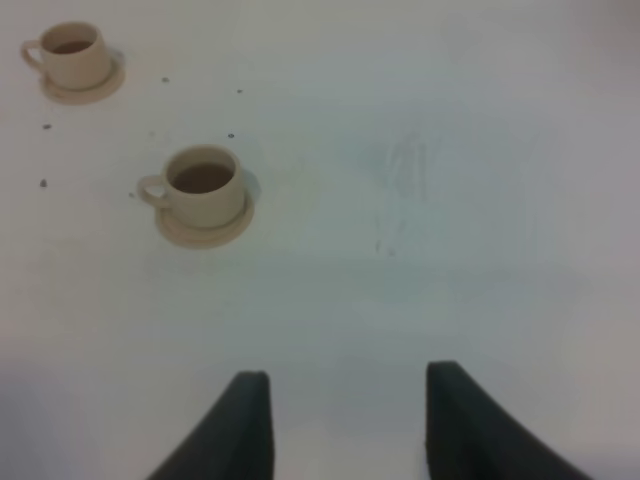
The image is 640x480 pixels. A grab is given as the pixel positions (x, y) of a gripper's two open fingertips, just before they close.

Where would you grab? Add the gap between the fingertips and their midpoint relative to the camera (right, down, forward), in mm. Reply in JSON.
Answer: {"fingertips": [[157, 198], [253, 186]], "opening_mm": 70, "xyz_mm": [-82, -38, 441]}

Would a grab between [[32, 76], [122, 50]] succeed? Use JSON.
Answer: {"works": true}

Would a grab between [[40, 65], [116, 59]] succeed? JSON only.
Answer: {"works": true}

